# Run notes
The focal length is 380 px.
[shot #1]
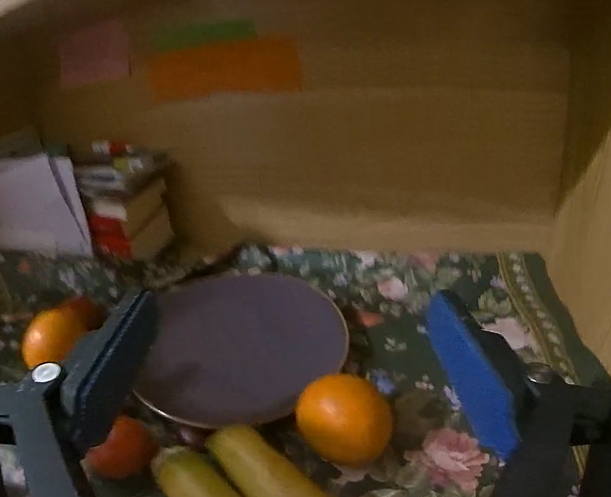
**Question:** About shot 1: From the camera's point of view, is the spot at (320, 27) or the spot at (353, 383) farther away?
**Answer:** the spot at (320, 27)

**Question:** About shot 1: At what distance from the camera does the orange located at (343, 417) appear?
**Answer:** 21.0 centimeters

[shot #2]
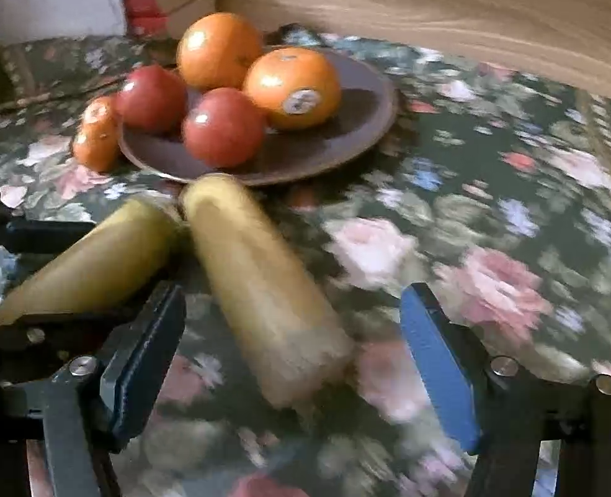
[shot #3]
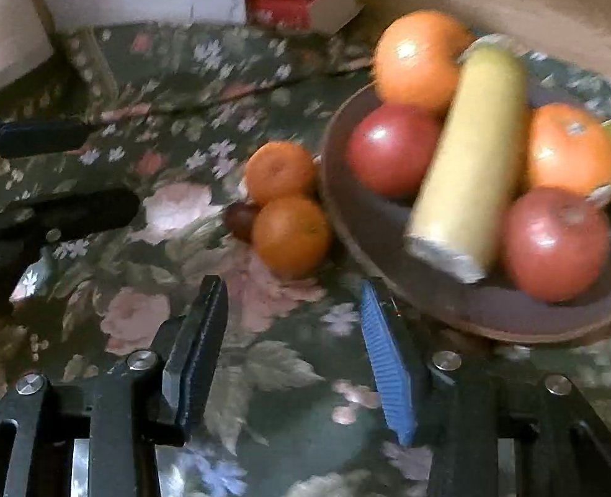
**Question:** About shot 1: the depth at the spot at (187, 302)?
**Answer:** 37.7 centimeters

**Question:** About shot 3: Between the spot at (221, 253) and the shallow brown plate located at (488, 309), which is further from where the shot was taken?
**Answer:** the spot at (221, 253)

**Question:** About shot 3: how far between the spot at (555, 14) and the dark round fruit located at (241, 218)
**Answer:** 32.2 centimeters

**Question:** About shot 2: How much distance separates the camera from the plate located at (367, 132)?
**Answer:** 22.9 centimeters

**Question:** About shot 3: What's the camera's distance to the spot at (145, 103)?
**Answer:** 26.3 centimeters

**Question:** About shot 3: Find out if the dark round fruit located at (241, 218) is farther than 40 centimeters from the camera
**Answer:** no

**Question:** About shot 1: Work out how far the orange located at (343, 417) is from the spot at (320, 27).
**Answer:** 37.4 centimeters

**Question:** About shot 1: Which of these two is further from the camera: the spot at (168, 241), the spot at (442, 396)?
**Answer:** the spot at (168, 241)

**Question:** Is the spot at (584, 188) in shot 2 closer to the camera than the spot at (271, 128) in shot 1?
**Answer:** yes

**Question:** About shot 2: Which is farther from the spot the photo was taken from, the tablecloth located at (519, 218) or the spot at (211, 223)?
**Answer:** the tablecloth located at (519, 218)

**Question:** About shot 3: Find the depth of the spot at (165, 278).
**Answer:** 17.5 centimeters

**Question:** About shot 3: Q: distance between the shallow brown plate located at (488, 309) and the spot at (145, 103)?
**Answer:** 26.9 centimeters

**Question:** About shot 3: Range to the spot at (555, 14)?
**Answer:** 24.1 centimeters

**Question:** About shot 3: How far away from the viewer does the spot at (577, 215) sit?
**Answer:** 11.8 centimeters

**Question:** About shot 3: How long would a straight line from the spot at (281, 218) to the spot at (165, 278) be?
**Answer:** 6.5 centimeters

